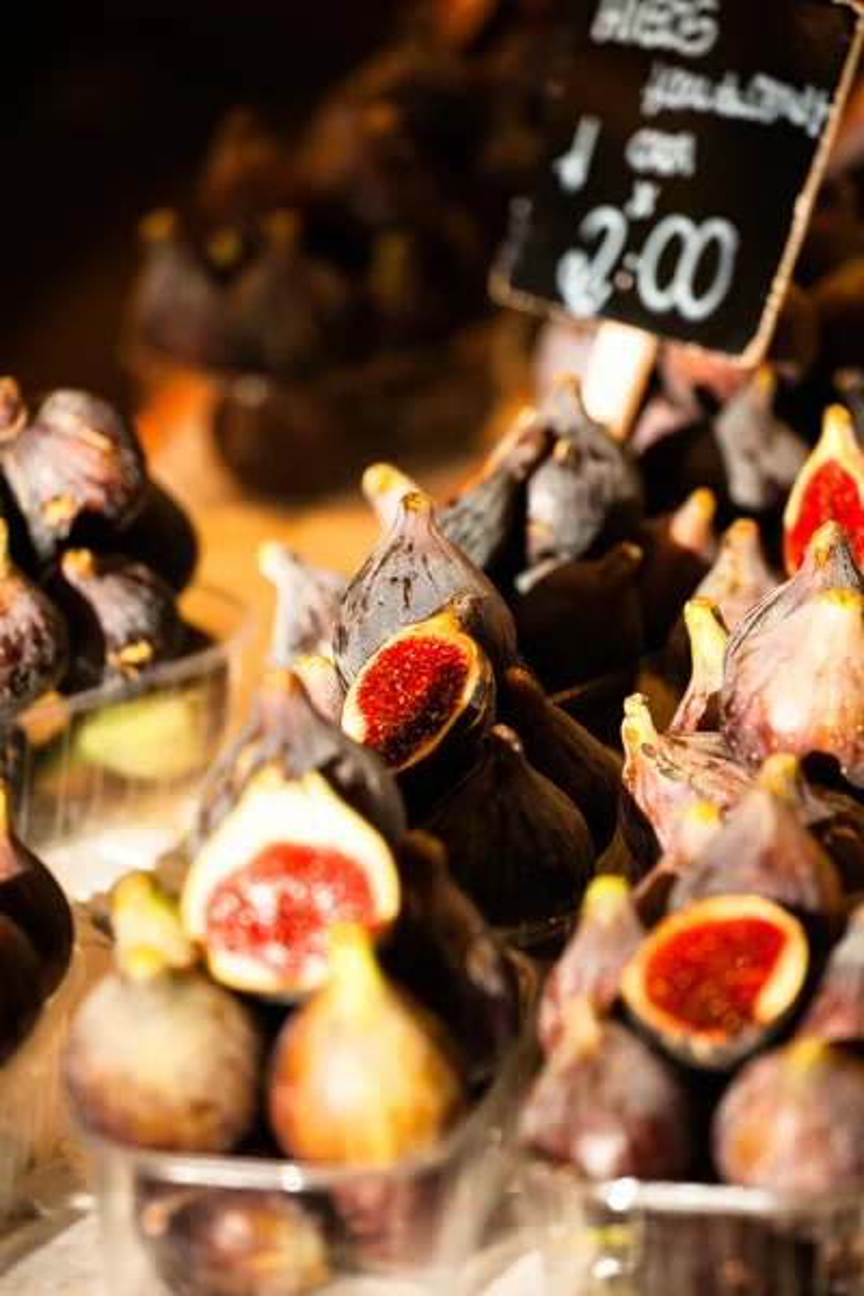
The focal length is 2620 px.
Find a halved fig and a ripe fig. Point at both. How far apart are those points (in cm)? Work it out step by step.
Halved fig: at (286, 884), depth ≈ 59.6 cm
Ripe fig: at (163, 1042), depth ≈ 56.4 cm
Offset across the image ≈ 4.0 cm
Depth offset = 59.6 - 56.4 = 3.2 cm
Straight-line distance = sqrt(offset across the image^2 + depth offset^2) = sqrt(4.0^2 + 3.2^2) = 5.1 cm
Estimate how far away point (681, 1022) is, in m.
0.568
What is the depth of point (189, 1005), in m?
0.570
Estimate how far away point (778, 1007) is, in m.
0.567
